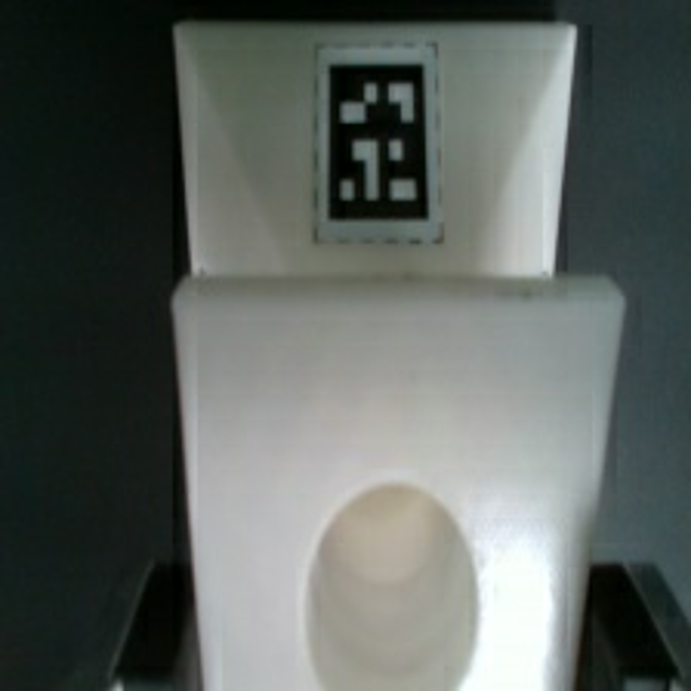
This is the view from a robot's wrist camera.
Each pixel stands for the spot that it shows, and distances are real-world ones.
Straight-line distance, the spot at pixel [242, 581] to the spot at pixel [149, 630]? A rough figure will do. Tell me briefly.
I'd say 0.02 meters.
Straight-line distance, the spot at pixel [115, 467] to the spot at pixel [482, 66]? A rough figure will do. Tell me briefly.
I'd say 0.11 meters.
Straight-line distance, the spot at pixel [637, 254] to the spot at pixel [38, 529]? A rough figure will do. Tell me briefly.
I'd say 0.17 meters.
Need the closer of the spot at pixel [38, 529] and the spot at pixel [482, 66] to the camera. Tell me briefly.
The spot at pixel [482, 66] is the nearer one.
